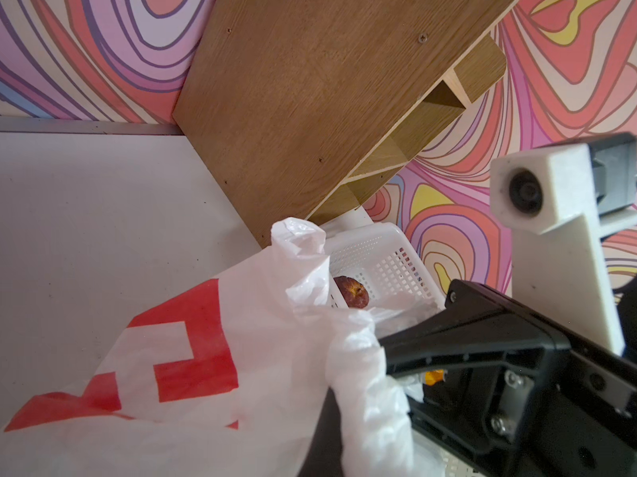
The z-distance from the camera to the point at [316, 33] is 28.3 cm.
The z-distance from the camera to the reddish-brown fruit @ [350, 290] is 36.7 cm.
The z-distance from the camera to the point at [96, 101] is 37.1 cm.
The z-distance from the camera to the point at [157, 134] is 43.0 cm.
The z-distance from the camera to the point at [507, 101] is 51.5 cm.
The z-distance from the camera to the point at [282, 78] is 32.1 cm.
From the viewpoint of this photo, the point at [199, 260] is 35.3 cm away.
